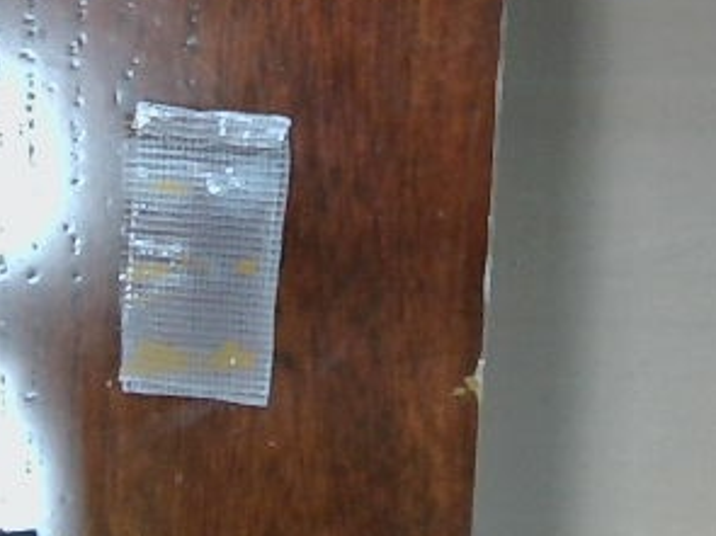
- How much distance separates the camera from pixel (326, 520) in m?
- 0.240 m
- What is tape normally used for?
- Sticking, sealing or patching things
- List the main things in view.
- Silvery tape strip, brown wooden surface, light grey surface
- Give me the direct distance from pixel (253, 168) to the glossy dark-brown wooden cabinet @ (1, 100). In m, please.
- 0.051 m
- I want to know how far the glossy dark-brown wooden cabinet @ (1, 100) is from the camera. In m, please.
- 0.214 m
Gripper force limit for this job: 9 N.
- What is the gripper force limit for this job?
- 9 N
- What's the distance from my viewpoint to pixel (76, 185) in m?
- 0.219 m
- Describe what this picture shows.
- A strip of shiny, ribbed silvery tape with yellowish patches is stuck on a glossy dark-brown wooden surface, next to a plain light grey area.
